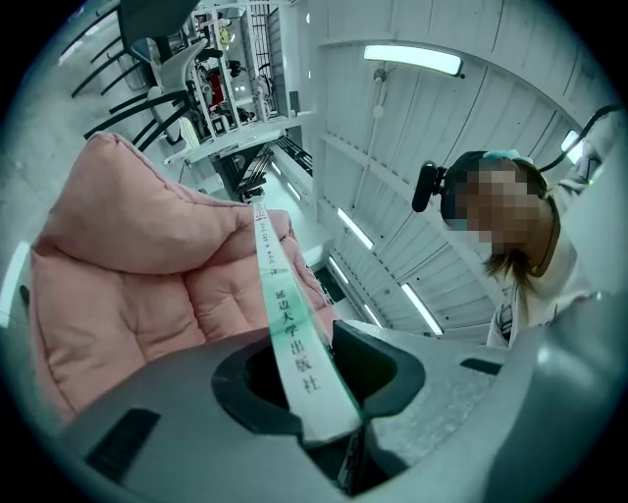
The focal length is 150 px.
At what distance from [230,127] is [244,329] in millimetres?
2957

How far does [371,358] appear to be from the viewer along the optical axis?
6.7 cm

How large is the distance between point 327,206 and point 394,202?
5.133 feet

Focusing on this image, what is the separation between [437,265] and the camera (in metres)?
1.888

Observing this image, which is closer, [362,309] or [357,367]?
[357,367]

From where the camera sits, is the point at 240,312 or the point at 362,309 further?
the point at 362,309

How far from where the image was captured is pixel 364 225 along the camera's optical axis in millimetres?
2831

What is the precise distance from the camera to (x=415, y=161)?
55.16 inches

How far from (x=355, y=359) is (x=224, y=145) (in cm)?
321.6

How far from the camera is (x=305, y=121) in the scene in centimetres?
229.0

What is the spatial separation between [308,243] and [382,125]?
3.064 metres

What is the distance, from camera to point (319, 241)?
156.42 inches

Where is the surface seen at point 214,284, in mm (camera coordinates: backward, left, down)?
(-411, 323, 110)

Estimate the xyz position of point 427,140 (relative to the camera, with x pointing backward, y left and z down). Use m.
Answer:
(-1.118, -1.161, -1.137)

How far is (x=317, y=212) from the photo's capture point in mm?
3614

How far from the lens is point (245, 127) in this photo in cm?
200.7

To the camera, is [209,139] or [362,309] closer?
[209,139]
